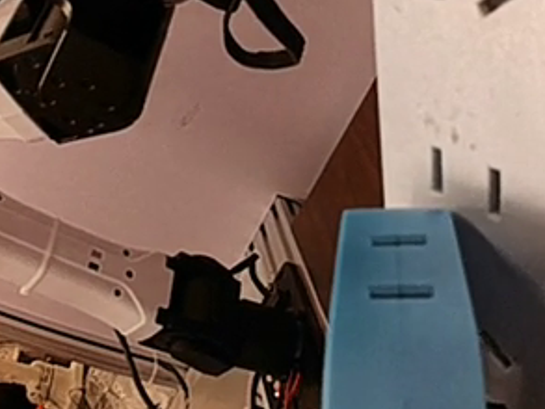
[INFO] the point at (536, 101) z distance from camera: 0.076m
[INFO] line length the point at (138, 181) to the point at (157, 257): 0.234m
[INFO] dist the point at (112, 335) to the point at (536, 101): 0.804m
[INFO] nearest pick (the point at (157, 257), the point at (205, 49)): the point at (157, 257)
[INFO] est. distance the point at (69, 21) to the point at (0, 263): 0.268m
